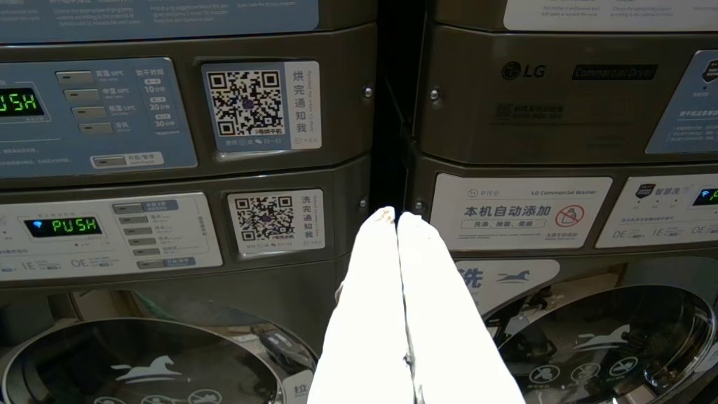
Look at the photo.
Prompt: To place the red prohibition sign at the QR sticker, which direction across the image would it travel, left or right?
Response: Left

Prompt: Is the QR sticker narrow enough to fit between fingers with a 10 cm opening?
Response: Yes

Prompt: Considering only the image's vertical axis, to reach the QR sticker, which way does the red prohibition sign need to move?
Response: Up

